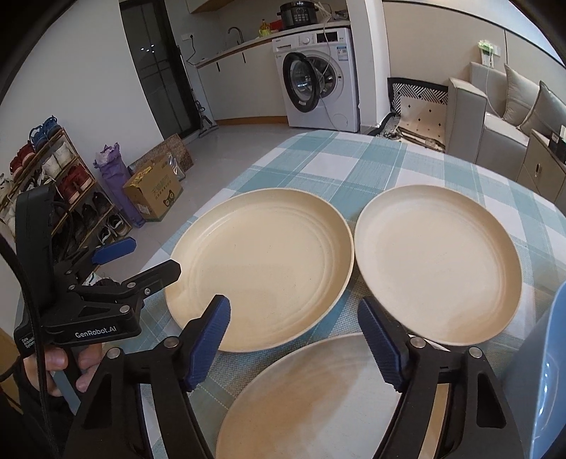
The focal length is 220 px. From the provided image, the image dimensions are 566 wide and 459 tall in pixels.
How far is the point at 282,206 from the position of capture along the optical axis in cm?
26.2

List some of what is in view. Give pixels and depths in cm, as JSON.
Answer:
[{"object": "checked cloth", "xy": [353, 159], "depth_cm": 33.5}]

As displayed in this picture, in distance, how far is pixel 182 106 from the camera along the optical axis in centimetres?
183.6

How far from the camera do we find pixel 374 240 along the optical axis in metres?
0.214

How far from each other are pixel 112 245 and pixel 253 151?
1.496 m

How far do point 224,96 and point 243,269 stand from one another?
2.420 metres

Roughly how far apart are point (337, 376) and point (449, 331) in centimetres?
10.1

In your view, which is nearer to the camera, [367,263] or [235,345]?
[235,345]

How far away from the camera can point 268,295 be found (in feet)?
0.643

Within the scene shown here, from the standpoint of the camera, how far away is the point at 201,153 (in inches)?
69.01

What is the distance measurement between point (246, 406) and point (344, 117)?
165.5cm

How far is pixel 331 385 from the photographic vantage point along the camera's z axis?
129mm

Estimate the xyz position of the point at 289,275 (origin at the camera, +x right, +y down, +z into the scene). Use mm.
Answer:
(-4, 30, 207)

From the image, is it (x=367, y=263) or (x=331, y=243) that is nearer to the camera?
(x=367, y=263)

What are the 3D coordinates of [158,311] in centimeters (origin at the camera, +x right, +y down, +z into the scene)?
(-15.4, 7.8, 20.5)

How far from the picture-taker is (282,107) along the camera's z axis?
1.668m

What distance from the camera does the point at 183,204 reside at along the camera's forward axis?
3.968ft

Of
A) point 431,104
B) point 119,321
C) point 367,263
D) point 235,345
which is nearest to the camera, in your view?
point 119,321
